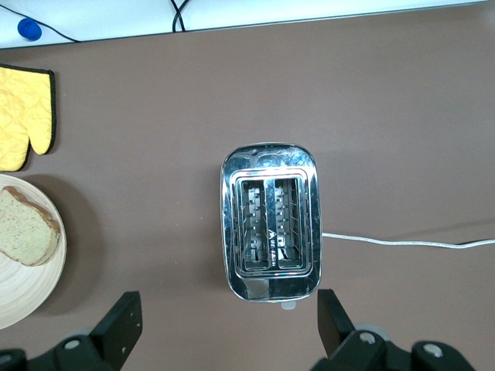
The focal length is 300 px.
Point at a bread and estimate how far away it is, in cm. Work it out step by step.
Position in the image: (29, 233)
Opposite edges: (30, 202), (30, 266)
Size in pixels = 266 − 202 = 64 px
Actual size ≈ 13.5 cm
Distance from the camera = focal length × actual size ÷ size in pixels = 300 × 13.5 ÷ 64 = 63.3 cm
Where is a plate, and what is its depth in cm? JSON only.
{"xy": [26, 286], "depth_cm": 63.2}
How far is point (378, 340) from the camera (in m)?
0.10
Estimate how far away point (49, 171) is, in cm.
64.4
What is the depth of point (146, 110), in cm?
64.1
